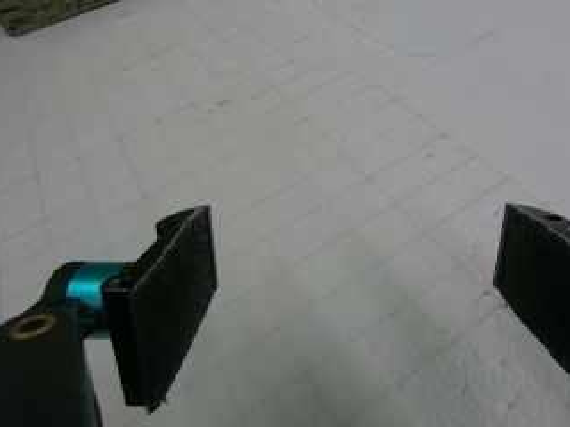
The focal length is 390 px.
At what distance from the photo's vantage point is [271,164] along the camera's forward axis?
199 millimetres

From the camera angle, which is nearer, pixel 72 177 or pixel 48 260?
pixel 48 260

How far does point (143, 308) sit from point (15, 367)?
0.02 meters

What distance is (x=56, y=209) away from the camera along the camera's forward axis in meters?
0.21

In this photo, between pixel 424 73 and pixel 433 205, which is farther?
pixel 424 73

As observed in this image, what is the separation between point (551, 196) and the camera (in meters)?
0.16

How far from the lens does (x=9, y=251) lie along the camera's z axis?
19.6 cm

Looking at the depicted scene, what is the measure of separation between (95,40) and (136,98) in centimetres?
11.4

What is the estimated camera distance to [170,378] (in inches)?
3.17

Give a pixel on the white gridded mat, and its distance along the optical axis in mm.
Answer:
[339, 134], 205 mm

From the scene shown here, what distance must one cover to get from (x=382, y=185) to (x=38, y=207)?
17.8 centimetres

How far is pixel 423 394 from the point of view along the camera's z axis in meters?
0.12

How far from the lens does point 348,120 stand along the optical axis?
0.21m

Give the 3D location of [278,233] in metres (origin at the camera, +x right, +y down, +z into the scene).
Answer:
(-0.002, 0.009, 0.171)

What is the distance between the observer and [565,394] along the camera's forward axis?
0.366 feet

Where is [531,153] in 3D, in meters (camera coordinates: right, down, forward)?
(0.115, -0.028, 0.172)

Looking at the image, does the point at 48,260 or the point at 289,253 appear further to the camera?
the point at 48,260
